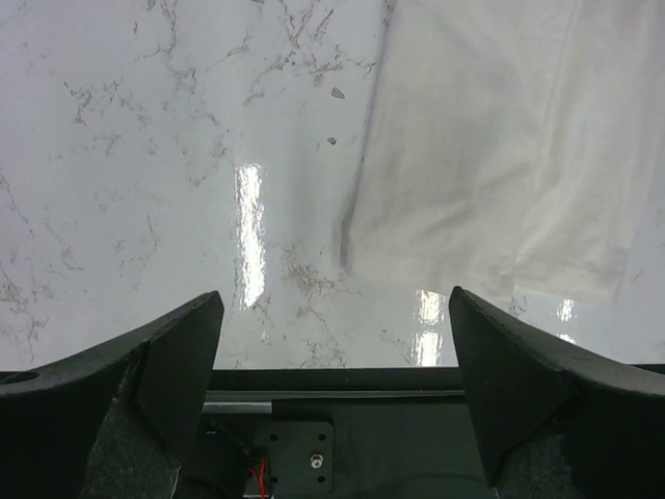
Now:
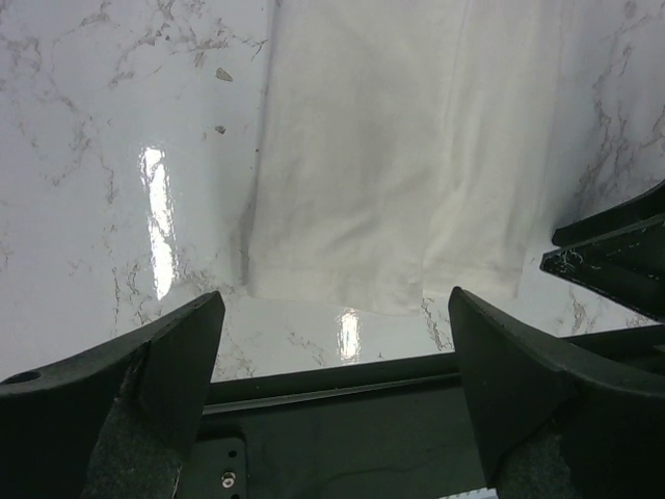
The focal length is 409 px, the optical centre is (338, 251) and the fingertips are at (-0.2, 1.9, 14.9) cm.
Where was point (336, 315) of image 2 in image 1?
[426, 315]
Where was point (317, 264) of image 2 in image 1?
[411, 250]
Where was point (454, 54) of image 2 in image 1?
[558, 55]
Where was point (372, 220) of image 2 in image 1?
[466, 211]
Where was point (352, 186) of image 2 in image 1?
[449, 178]
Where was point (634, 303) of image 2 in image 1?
out of view
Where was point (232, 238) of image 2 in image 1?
[335, 237]
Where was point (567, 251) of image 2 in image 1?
out of view
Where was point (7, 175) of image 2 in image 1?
[163, 177]
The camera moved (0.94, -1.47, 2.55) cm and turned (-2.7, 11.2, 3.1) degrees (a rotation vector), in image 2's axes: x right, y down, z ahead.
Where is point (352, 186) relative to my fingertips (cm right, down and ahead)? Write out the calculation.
Same point in image 1: (449, 178)
Lens distortion: too large to triangulate
Estimated depth ≈ 28.4 cm
Right of the camera = (x − centre x) × depth ÷ focal length = (352 − 338) × 28.4 ÷ 409 = 1.0 cm
Down from the camera = (y − centre y) × depth ÷ focal length = (186 − 251) × 28.4 ÷ 409 = -4.5 cm
From the fingertips = (right, down, depth) − fingertips = (1.0, -4.5, 28.4) − (-0.2, 1.9, 14.9) = (1.2, -6.4, 13.5) cm
Between the fingers? no
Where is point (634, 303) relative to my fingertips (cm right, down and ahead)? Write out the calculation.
Same point in image 1: out of view, so can't triangulate
Estimated depth ≈ 25.7 cm
Right of the camera ≈ 18.9 cm
Down from the camera ≈ 3.3 cm
From the fingertips = (right, down, depth) − fingertips = (18.9, 3.3, 25.7) − (-0.2, 1.9, 14.9) = (19.1, 1.4, 10.8) cm
Between the fingers? no
